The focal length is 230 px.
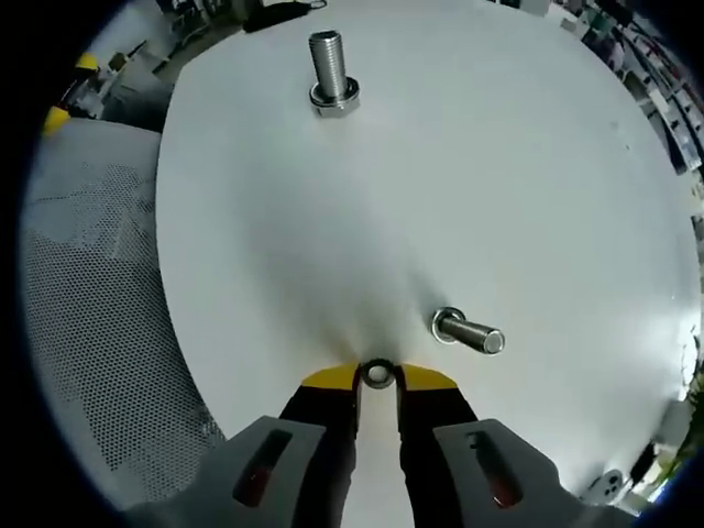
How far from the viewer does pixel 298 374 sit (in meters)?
0.12

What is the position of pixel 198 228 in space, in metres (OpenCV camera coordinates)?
(-0.124, -0.027, 0.138)

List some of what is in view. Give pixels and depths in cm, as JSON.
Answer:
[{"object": "counter", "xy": [528, 165], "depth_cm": 13.7}]

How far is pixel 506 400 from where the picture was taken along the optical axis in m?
0.12

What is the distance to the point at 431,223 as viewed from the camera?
13.2 cm

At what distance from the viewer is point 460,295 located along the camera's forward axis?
0.13 metres

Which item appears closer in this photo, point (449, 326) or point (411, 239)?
point (449, 326)

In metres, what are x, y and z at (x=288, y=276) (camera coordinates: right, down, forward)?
(-0.046, 0.007, 0.131)

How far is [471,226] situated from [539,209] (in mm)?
64

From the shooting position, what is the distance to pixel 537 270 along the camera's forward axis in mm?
126

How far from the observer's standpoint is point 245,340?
126 millimetres

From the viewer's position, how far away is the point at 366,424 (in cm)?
11.7

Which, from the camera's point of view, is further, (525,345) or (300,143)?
(300,143)

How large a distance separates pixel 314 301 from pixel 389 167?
9.4cm

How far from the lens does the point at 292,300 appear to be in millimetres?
129

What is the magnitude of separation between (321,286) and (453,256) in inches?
3.06

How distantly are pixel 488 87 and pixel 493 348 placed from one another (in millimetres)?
227
